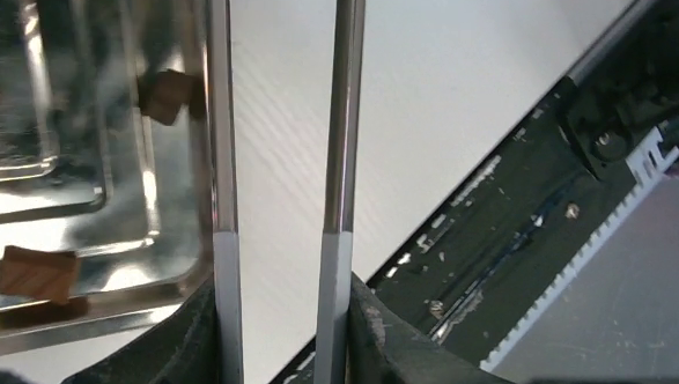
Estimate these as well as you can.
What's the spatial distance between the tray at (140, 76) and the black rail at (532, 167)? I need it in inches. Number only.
10.5
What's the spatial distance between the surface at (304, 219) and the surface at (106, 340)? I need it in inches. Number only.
5.1
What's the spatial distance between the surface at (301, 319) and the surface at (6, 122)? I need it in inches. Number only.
7.6
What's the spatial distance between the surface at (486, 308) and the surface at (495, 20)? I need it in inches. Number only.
7.7
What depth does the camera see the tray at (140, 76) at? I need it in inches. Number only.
9.5
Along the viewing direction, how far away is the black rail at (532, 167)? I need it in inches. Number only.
14.3
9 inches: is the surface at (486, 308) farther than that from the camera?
Yes
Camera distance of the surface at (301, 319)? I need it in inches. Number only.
12.0
